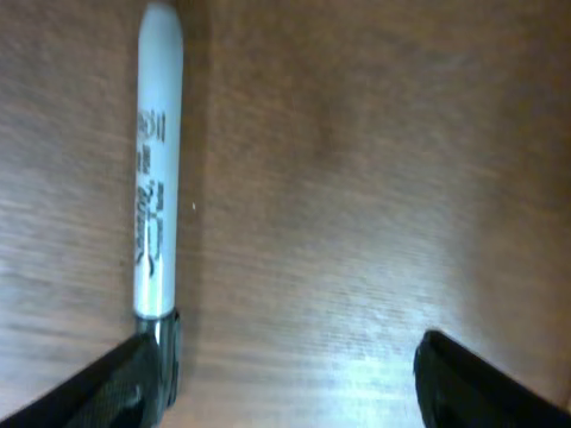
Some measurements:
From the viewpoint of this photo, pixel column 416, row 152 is 12 cm away.
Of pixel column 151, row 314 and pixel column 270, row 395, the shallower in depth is pixel column 151, row 314.
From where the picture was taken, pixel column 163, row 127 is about 10 cm away.
